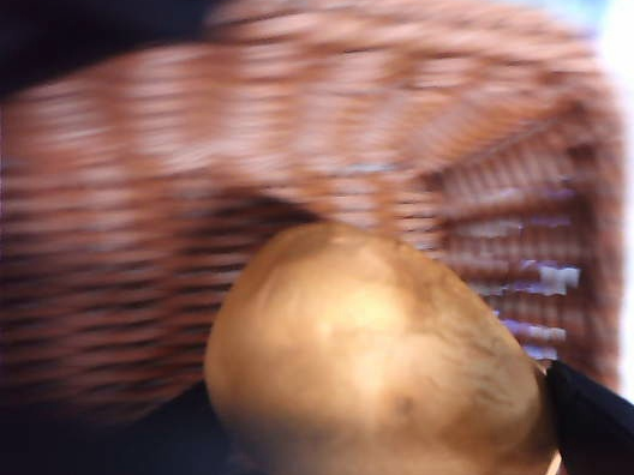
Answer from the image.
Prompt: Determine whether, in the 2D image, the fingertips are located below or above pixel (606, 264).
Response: Below.

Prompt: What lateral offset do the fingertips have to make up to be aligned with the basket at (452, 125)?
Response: Right 0.8 inches.

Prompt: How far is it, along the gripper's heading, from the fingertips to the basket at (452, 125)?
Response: 3.0 inches.

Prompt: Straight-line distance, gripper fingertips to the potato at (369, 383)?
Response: 1.3 inches.

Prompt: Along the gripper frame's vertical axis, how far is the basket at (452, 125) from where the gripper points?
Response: Up 2.1 inches.

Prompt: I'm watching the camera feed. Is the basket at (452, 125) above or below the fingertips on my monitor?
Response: Above.

